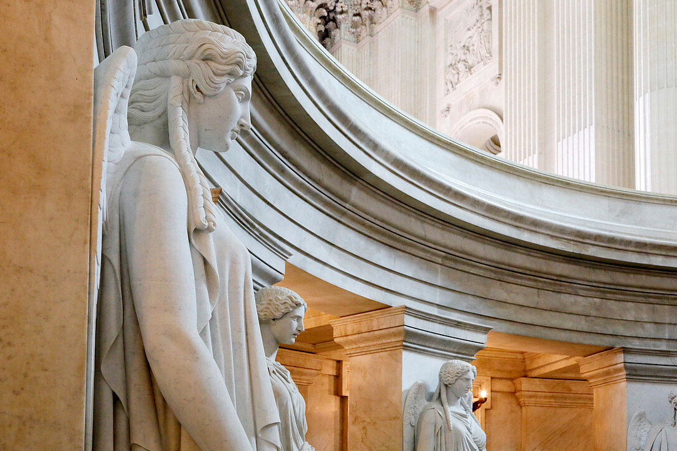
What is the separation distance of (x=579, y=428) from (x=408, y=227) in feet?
18.2

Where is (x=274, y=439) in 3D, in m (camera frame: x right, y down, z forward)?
(-0.19, 0.63, 2.56)

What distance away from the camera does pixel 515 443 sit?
1212 cm

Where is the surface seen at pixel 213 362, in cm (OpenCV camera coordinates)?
(-33, 36, 225)

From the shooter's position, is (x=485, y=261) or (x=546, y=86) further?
(x=546, y=86)

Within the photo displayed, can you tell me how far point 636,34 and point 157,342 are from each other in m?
13.7

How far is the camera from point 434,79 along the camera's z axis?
864 inches

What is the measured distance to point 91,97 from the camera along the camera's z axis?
220 cm

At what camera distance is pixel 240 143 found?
6.26m

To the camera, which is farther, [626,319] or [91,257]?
[626,319]

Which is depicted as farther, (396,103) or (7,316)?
(396,103)

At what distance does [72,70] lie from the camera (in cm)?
219

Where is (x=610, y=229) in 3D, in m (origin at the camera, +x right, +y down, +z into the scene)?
(3.17, 0.04, 10.13)

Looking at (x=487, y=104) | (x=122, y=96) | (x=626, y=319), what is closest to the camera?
(x=122, y=96)

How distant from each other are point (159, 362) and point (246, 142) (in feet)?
14.0

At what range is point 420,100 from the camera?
2171 centimetres

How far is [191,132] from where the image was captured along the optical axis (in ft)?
8.84

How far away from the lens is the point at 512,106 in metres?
16.8

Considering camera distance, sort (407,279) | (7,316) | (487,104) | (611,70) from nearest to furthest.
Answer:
(7,316) < (407,279) < (611,70) < (487,104)

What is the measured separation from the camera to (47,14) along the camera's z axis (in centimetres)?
219

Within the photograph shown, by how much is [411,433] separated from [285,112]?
3.41 metres

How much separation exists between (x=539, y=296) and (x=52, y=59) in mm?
8195

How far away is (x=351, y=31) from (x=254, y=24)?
19.5m
